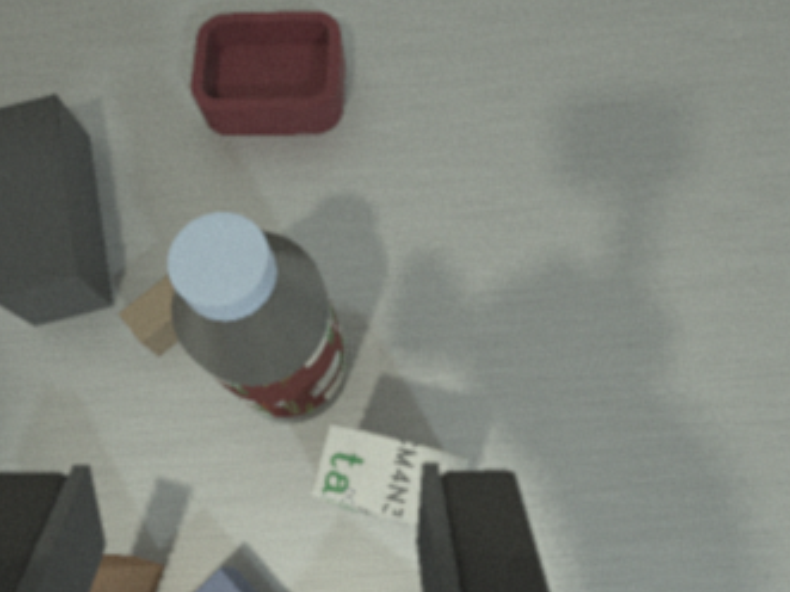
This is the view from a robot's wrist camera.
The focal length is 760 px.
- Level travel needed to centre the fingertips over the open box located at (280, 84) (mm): 230
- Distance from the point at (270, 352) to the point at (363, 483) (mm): 55
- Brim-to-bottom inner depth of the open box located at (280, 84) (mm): 18
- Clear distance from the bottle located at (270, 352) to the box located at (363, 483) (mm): 20
